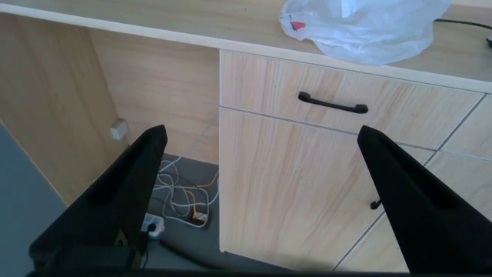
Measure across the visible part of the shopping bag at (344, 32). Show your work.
True size ≈ 25.7 cm
Opposite edges: (284, 32), (433, 32)
Size in pixels = 433 − 284 = 149 px
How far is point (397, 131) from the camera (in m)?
0.477
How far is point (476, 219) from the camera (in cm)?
7.7
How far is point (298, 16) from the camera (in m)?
0.414
